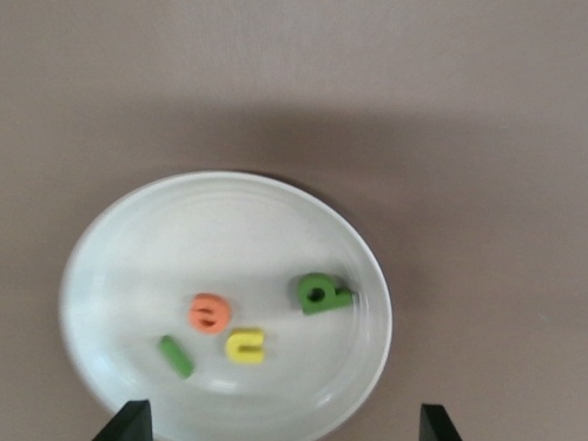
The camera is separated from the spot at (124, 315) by 11.8 in.
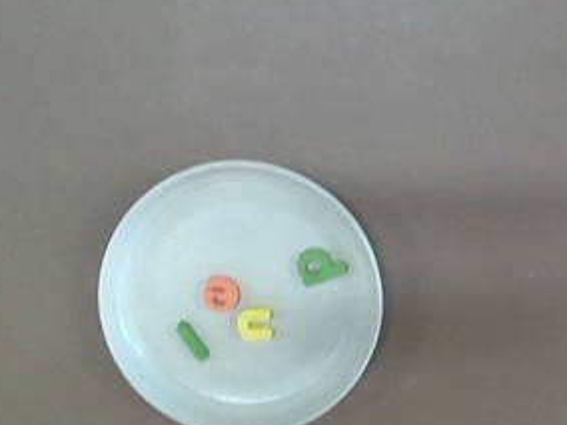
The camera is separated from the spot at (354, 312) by 21.6 in.
